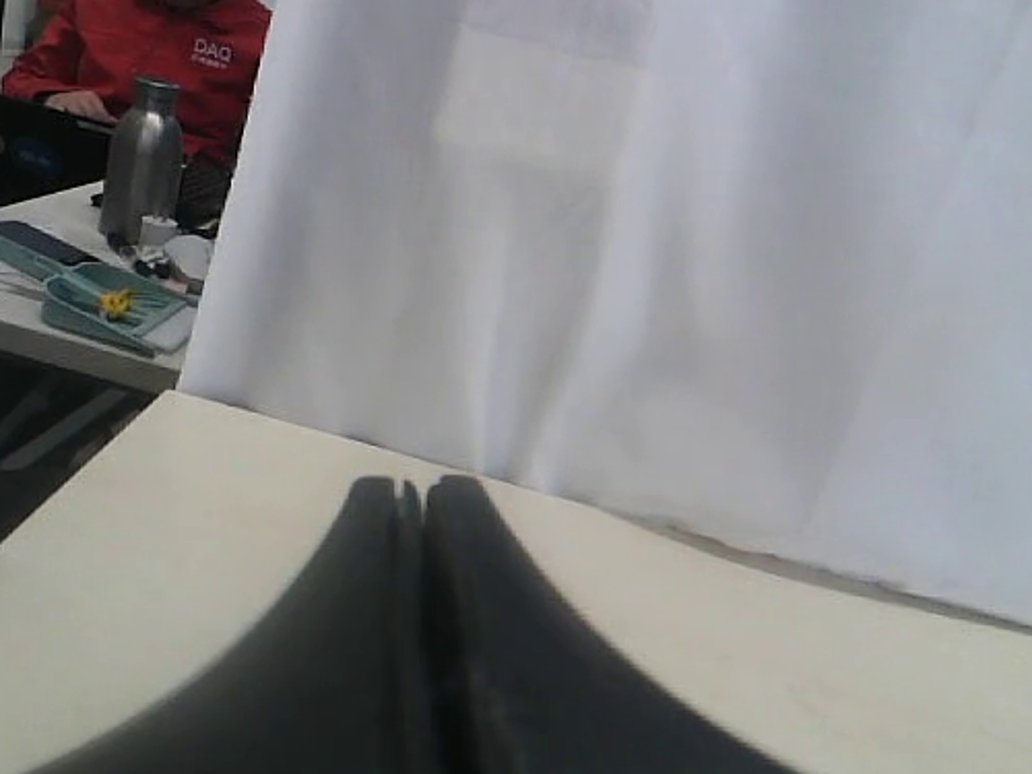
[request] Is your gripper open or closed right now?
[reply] My gripper looks closed, or very nearly so, with its fingers almost together.
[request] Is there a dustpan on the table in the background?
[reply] Yes, there is a dustpan on the background table.
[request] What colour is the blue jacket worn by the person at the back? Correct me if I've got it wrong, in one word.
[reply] Red
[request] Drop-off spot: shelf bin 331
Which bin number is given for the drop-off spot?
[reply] The drop-off spot is shelf bin 331.
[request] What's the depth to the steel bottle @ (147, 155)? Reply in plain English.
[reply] 39.0 in.
